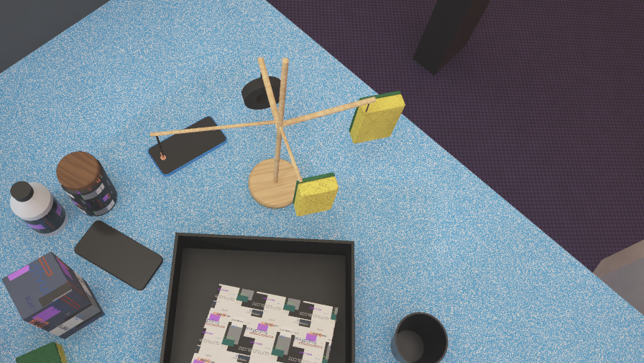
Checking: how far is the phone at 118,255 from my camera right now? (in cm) 99.1 centimeters
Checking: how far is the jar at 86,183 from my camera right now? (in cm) 90.6 centimeters
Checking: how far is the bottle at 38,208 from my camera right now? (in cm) 91.0 centimeters
